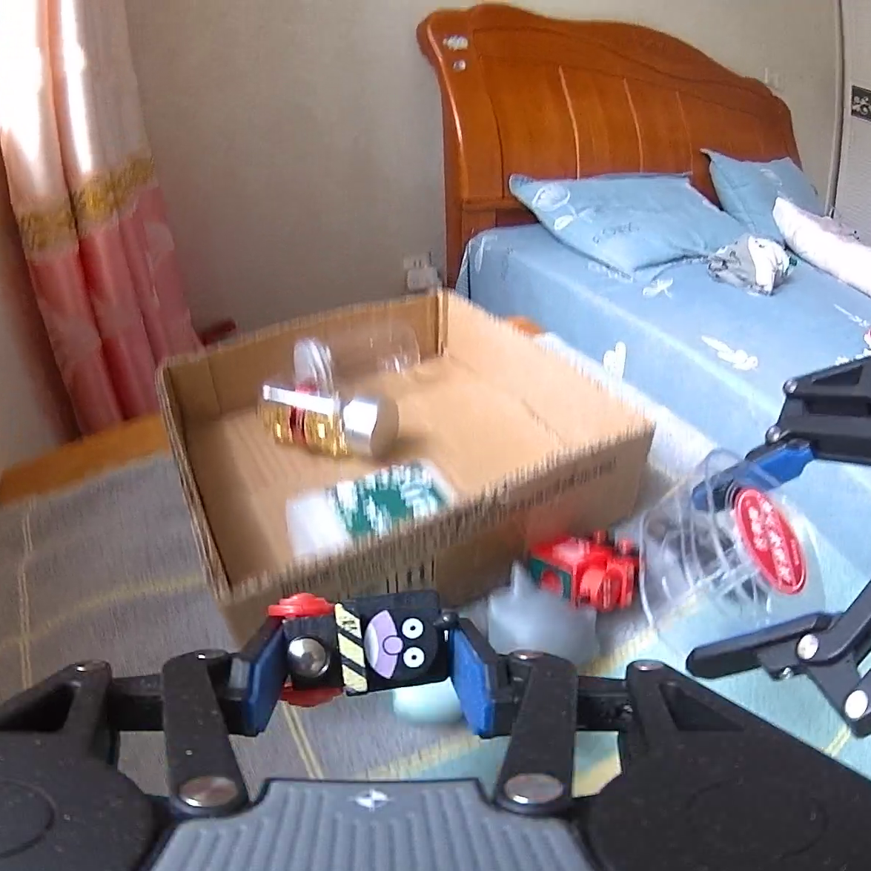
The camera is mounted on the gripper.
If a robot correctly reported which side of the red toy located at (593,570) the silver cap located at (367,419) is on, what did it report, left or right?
left
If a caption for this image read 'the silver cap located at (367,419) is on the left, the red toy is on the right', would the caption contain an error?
no
